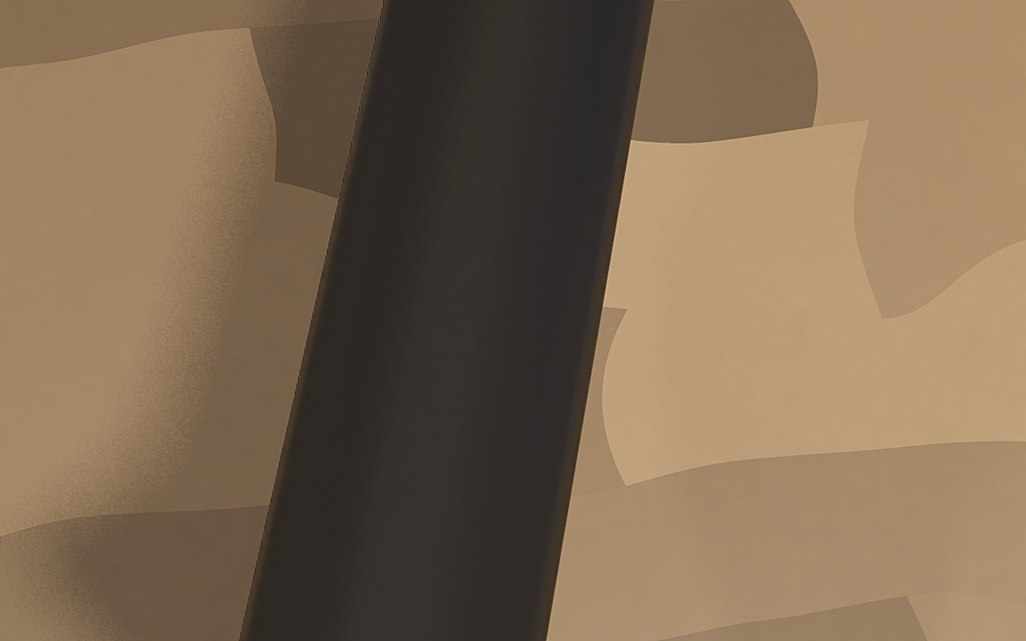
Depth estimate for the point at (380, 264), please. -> 42.1 centimeters
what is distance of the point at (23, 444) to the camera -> 68.3 centimeters
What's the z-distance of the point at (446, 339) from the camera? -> 41.2 centimeters
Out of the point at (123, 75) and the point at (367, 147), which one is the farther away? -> The point at (123, 75)
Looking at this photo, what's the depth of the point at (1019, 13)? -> 69.9 centimeters
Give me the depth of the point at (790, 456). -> 68.3 centimeters
